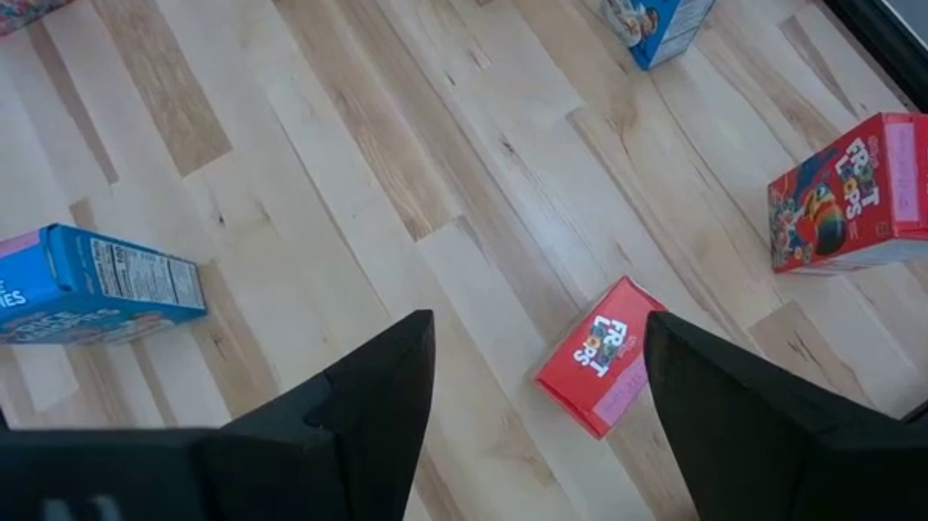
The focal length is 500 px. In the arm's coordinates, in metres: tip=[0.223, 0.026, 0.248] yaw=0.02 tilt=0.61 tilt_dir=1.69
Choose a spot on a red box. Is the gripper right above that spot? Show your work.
Red box: at (591, 376)
Where the gripper would land: (536, 362)
Gap right in the picture ~ 0.026 m
Gap up in the picture ~ -0.010 m
Picture right, in the arm's axes = (cos(yaw), sin(yaw)) = (cos(0.02), sin(0.02)) = (1.000, 0.020)
Picture up, in the arm's axes = (-sin(yaw), cos(yaw)) = (-0.020, 1.000)
Move = gap right * picture right + gap up * picture up = 0.026 * (1.000, 0.020) + (-0.010) * (-0.020, 1.000) = (0.026, -0.009) m
Goal = tip + move = (0.223, 0.026) + (0.026, -0.009) = (0.249, 0.017) m
Length of the move = sqrt(0.026**2 + (-0.009)**2) = 0.028 m
Lined up (within 0.02 m)? 0.028 >= 0.02, so no
